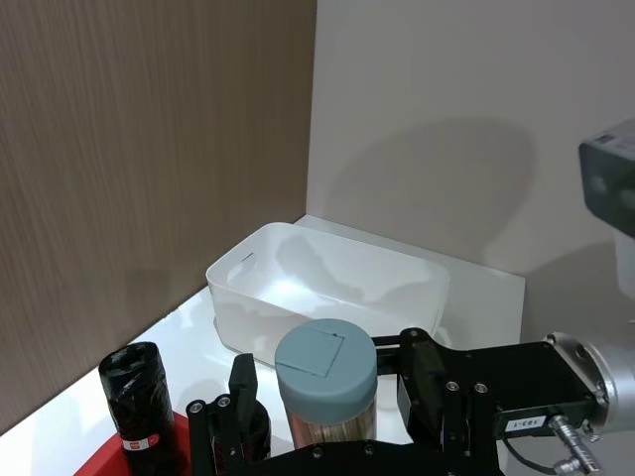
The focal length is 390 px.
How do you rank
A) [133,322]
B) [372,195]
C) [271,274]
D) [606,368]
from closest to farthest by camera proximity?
[606,368] → [133,322] → [271,274] → [372,195]

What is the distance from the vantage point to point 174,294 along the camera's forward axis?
2.007 feet

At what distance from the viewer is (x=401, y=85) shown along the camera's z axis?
0.724m

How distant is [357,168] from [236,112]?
0.998 ft

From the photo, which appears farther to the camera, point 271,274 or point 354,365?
point 271,274

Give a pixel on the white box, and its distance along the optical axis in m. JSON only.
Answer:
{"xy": [260, 321], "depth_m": 0.488}

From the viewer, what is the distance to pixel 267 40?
0.638 metres

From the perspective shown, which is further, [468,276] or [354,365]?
[468,276]

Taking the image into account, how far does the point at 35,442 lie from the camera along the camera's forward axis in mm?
423

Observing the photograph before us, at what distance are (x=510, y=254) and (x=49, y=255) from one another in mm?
742

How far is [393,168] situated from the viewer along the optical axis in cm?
79.5

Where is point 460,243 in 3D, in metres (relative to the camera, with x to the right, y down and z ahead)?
(0.288, 0.022, 0.793)

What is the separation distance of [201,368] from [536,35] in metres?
0.699

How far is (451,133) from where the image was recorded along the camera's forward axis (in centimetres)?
71.5

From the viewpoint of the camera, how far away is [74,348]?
477 mm

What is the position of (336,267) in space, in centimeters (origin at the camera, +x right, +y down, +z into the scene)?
(2.9, 5.6, 63.8)

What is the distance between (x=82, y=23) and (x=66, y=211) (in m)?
0.193

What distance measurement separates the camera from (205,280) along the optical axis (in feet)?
2.218
